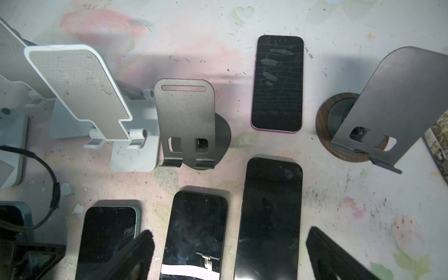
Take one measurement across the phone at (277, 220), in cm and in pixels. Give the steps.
True size ≈ 7.0 cm
Endpoints: (241, 218), (299, 222)
Size in pixels = √((299 - 241)² + (222 - 218)²) = 58 px
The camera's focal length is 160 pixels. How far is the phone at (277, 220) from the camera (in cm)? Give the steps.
Depth = focal length × true size / size in pixels = 160 × 7.0 / 58 = 19.3 cm
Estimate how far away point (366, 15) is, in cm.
26.3
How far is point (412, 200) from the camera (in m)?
0.198
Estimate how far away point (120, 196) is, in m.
0.216
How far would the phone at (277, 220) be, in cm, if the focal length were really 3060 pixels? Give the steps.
Depth = focal length × true size / size in pixels = 3060 × 7.0 / 58 = 369.3 cm
